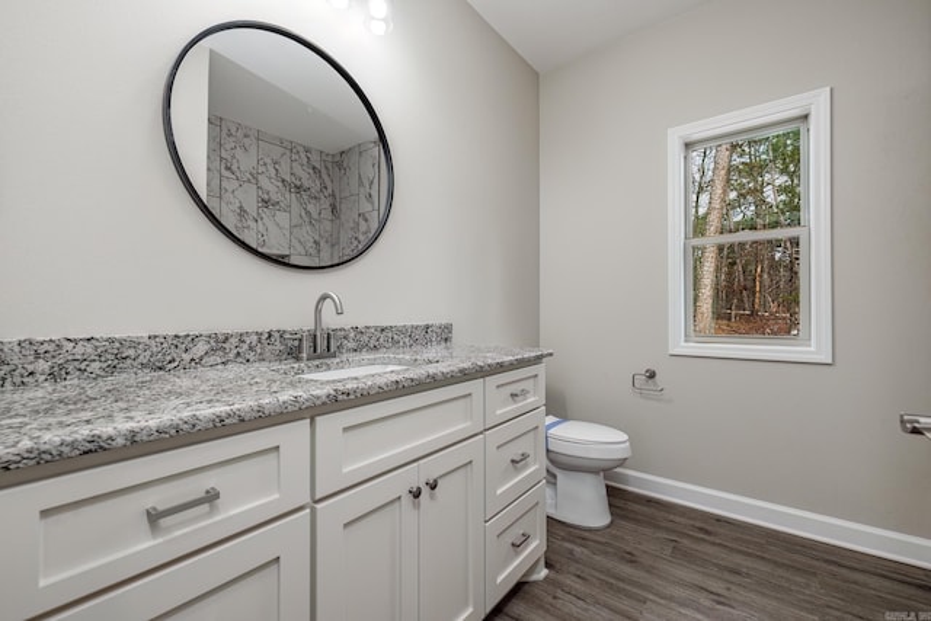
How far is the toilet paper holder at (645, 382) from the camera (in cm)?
235.5
